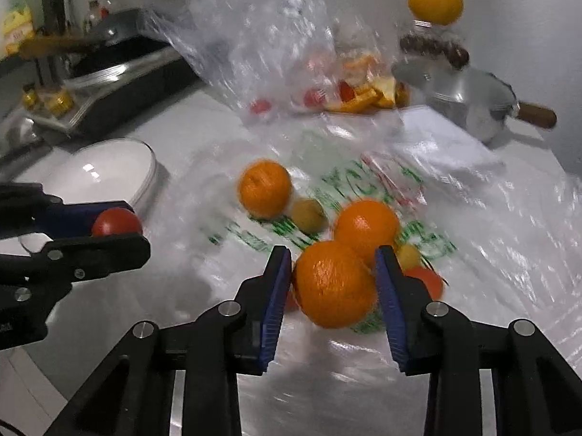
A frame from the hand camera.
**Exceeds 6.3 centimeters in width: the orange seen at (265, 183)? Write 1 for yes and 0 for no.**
0

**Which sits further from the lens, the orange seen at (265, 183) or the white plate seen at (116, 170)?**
the white plate

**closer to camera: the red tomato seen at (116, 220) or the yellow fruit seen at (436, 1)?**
the red tomato

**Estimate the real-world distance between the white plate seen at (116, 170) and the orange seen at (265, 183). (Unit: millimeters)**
roughly 200 millimeters

